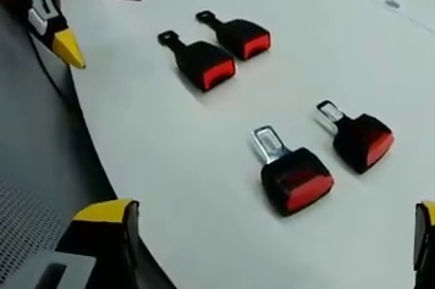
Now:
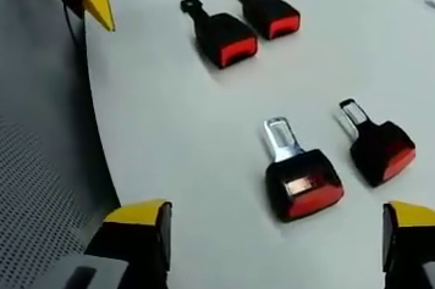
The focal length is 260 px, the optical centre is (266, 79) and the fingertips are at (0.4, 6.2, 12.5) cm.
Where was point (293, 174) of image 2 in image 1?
[286, 173]
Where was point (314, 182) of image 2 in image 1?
[306, 177]
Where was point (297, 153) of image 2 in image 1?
[285, 154]
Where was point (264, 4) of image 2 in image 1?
[235, 28]
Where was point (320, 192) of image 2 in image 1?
[313, 185]
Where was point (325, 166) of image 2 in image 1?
[313, 161]
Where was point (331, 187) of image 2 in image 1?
[322, 179]
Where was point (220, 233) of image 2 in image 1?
[227, 235]
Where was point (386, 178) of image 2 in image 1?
[370, 164]
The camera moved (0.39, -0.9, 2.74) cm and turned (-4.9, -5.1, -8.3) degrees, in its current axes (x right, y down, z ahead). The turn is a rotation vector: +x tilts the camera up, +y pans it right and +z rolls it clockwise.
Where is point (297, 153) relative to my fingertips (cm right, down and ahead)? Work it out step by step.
Match in image 1: (285, 154)
Lens distortion: small
Corrected for the turn = (285, 154) rotated by (4.9, 5.1, 8.3) degrees = (298, 135)
Disparity in y = 135 - 153 = -18 px
Pixels from centre = 135 - 79 = 56 px
Depth = (focal length * move down - pixels from centre * move ahead) / disparity = (260 * (-0.9) - 56 * 2.74) / (-18) = (-234 - 153.44) / (-18) = -387.44 / (-18) = 21.5 cm
Right of the camera: about 2.6 cm
Down from the camera: about 6.3 cm
From the fingertips = (right, down, depth) - fingertips = (2.6, 6.3, 21.5) - (0.4, 6.2, 12.5) = (2.2, 0.1, 9.0) cm
Between the fingers? no
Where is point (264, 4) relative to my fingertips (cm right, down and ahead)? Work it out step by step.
Match in image 1: (235, 28)
Lens distortion: small
Corrected for the turn = (235, 28) rotated by (4.9, 5.1, 8.3) degrees = (267, 3)
Disparity in x = 267 - 264 = 3 px, too small to triangulate
Estimated depth: about 32.0 cm
Right of the camera: about -0.3 cm
Down from the camera: about -9.6 cm
From the fingertips = (right, down, depth) - fingertips = (-0.3, -9.6, 32.0) - (0.4, 6.2, 12.5) = (-0.7, -15.8, 19.5) cm
Between the fingers? no
